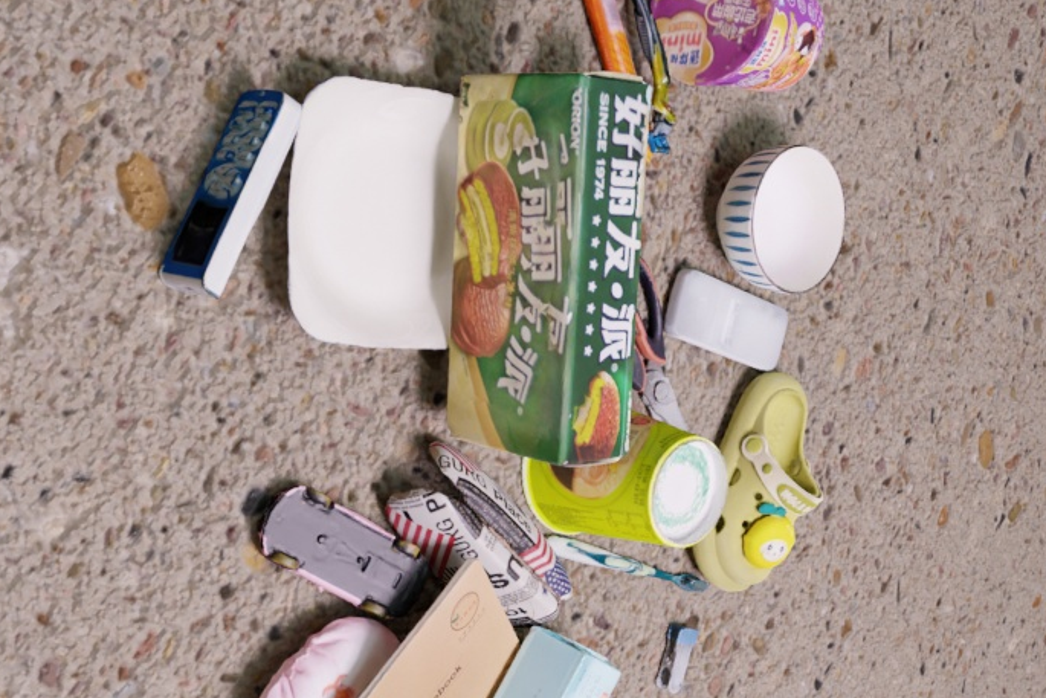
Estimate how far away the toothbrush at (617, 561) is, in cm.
111.5
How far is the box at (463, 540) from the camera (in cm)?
98.6
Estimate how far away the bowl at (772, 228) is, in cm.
112.0
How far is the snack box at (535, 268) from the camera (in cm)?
89.0
